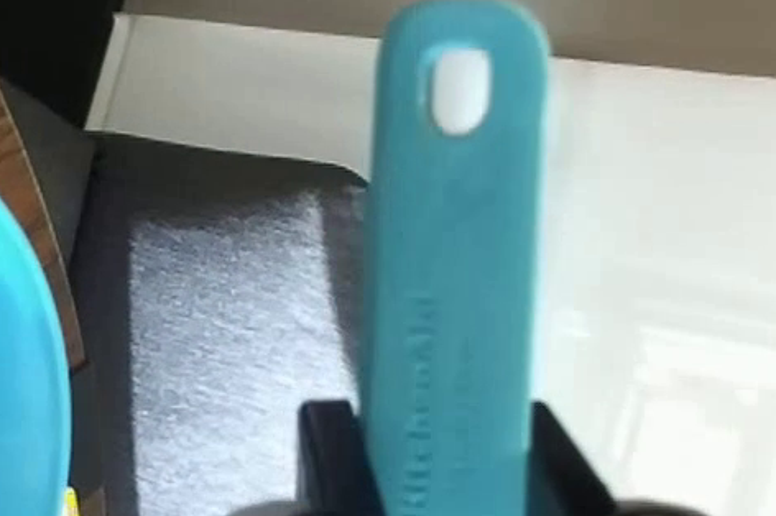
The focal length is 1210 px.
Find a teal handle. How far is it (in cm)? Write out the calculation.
Position in the image: (457, 181)
Edges: (365, 315), (532, 324)
Size in pixels = sqrt((532 - 365)**2 + (324 - 315)**2) = 167 px
True size ~ 2.1 cm
Depth = focal length * true size / size in pixels = 1210 * 2.1 / 167 = 15.2 cm
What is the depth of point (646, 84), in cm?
135.6
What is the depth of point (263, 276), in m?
1.269
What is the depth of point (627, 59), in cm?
147.5
